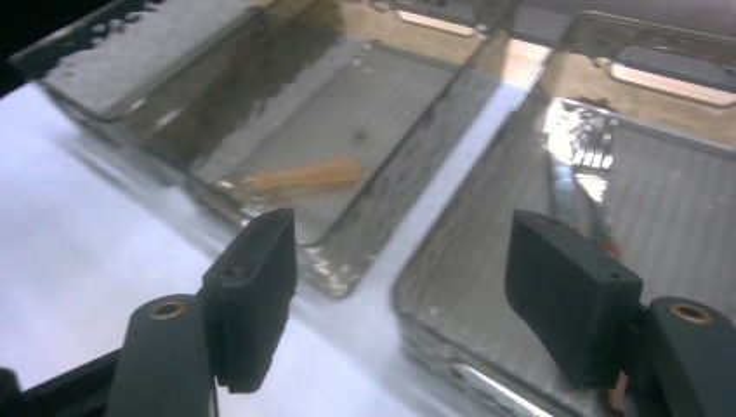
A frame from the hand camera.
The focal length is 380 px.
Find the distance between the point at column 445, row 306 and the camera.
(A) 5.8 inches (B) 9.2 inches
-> B
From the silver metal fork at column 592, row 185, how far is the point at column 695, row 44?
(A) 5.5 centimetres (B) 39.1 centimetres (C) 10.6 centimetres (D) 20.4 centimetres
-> C
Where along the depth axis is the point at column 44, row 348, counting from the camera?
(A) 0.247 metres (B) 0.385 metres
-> A
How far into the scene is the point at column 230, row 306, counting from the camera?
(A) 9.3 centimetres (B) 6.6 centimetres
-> B
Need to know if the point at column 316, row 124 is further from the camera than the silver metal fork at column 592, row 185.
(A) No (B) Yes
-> B
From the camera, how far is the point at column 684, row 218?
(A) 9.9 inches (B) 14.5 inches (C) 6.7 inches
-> A
